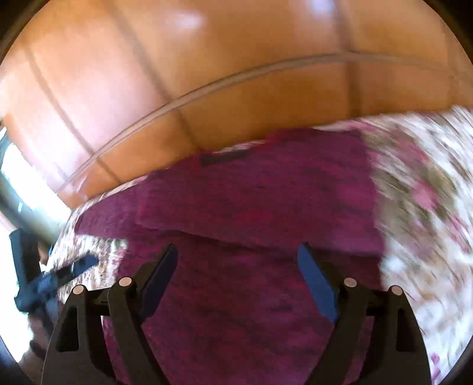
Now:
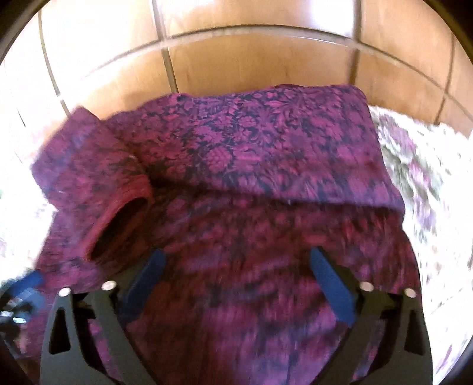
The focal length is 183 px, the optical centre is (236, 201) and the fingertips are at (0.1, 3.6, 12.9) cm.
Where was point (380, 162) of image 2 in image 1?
[370, 206]
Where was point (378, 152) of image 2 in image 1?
[369, 196]
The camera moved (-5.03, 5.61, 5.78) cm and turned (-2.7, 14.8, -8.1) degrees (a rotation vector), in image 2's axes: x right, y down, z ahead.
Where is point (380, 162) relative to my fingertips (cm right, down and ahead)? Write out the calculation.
Match in image 1: (370, 206)
Lens distortion: too large to triangulate
Depth by eye ≈ 13.7 cm
Right of the camera ≈ 14.5 cm
Down from the camera ≈ -3.8 cm
From the fingertips = (right, down, depth) − fingertips = (14.5, -3.8, 13.7) − (0.1, 3.6, 12.9) = (14.4, -7.4, 0.8) cm
Between the fingers? no
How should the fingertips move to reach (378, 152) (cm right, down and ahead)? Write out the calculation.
Match in image 1: (369, 196)
Lens distortion: too large to triangulate
Depth by eye ≈ 14.2 cm
Right of the camera ≈ 14.8 cm
Down from the camera ≈ -5.0 cm
From the fingertips = (right, down, depth) − fingertips = (14.8, -5.0, 14.2) − (0.1, 3.6, 12.9) = (14.7, -8.6, 1.3) cm
Between the fingers? no
